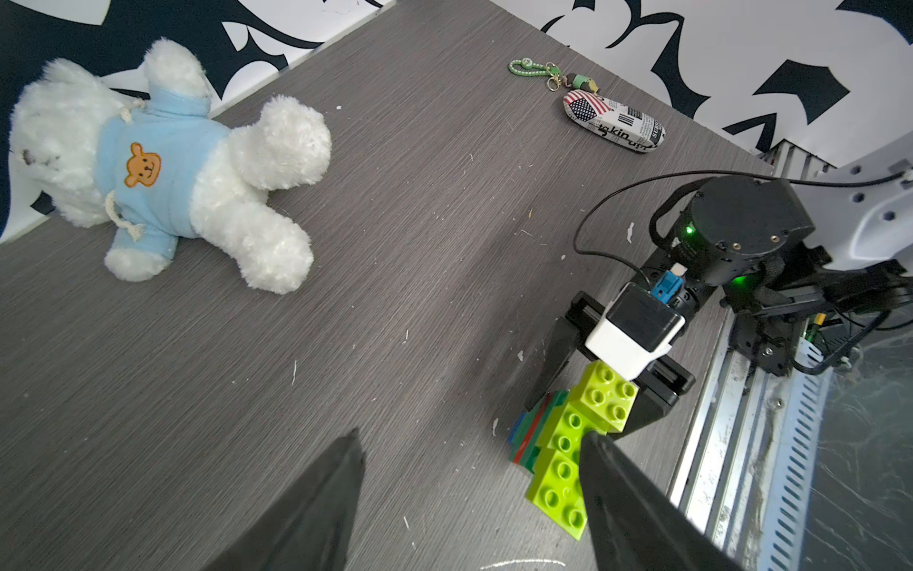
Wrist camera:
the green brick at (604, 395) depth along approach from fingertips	9.4cm
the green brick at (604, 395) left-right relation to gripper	Right
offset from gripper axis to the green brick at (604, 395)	Right by 9.3cm, down by 7.6cm
